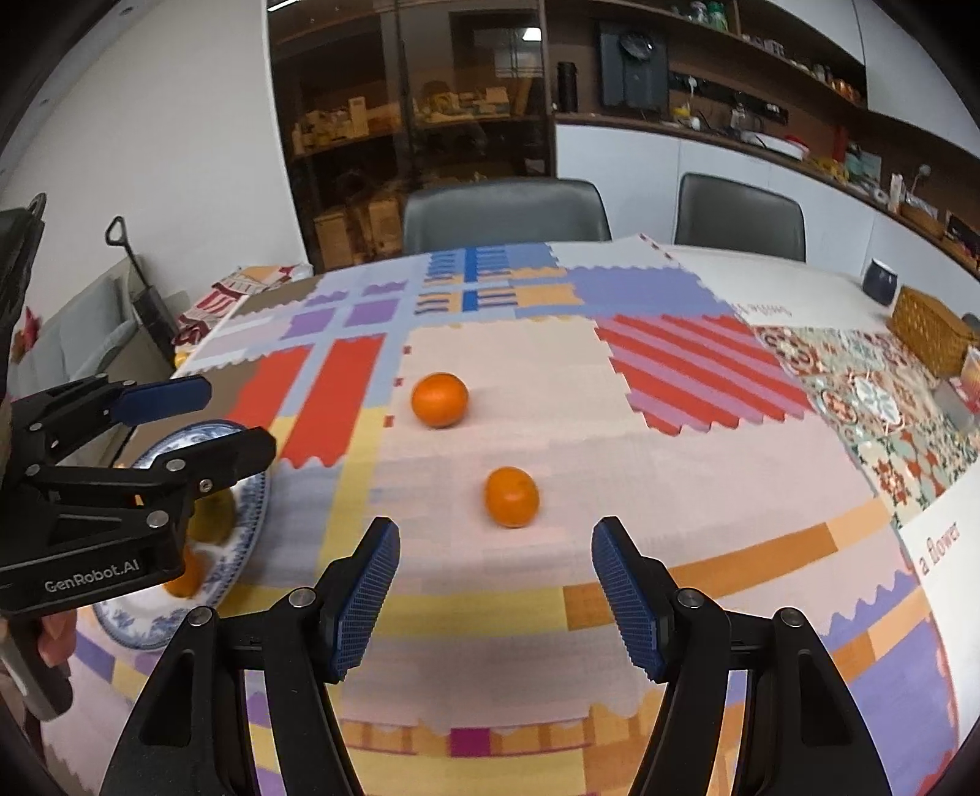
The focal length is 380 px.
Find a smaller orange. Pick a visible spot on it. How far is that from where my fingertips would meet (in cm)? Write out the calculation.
Where the fingertips would meet: at (499, 526), depth ≈ 12.9 cm
Smaller orange: at (512, 498), depth ≈ 19.4 cm
Ahead = object depth - fingertip depth = 19.4 - 12.9 = 6.5 cm
Right of the fingertips ≈ 0.7 cm
Down from the fingertips ≈ 0.3 cm
Distance = √(ahead² + right² + down²) = √(6.5² + 0.7² + 0.3²) = 6.5 cm
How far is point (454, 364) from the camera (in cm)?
32.8
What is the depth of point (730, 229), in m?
0.658
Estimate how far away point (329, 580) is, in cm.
8.0
